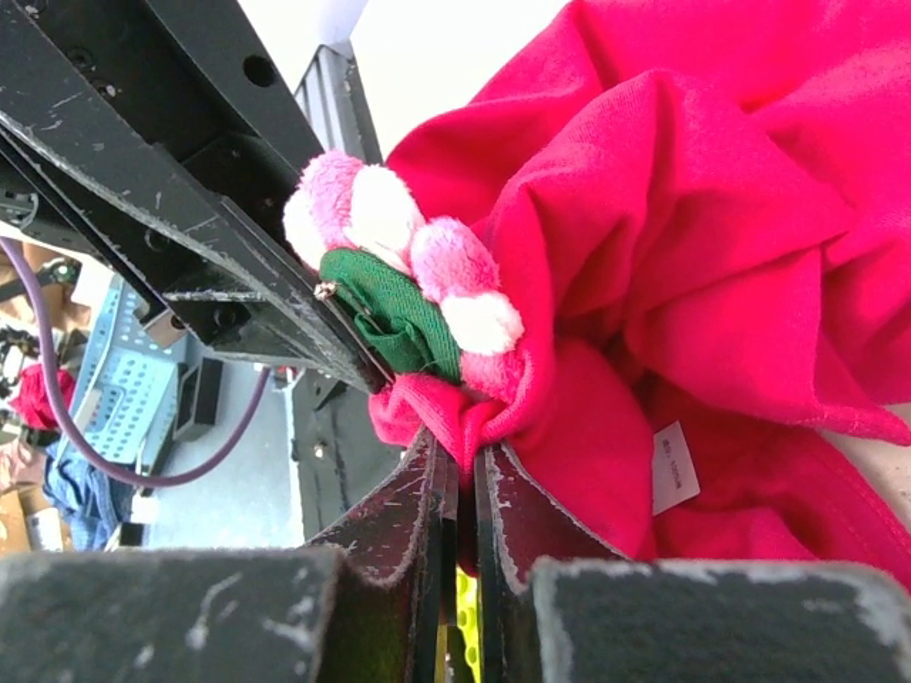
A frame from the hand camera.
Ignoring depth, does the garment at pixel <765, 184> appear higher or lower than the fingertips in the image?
Higher.

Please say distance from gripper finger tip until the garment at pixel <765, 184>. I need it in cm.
Approximately 9.1 centimetres.

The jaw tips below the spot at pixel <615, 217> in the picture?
Yes.

